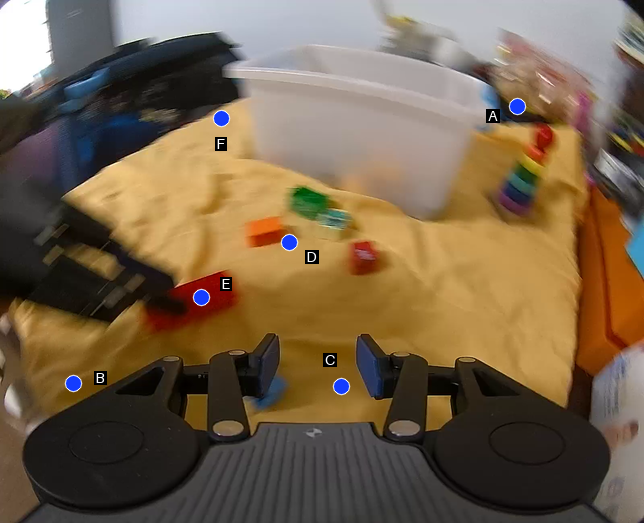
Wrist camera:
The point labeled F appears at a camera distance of 44cm.
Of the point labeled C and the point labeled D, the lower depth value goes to the point labeled C.
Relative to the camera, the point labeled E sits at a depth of 20cm.
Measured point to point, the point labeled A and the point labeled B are 71cm apart.
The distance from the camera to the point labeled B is 15cm.
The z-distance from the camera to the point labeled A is 40cm.
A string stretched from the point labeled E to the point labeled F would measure 37cm.
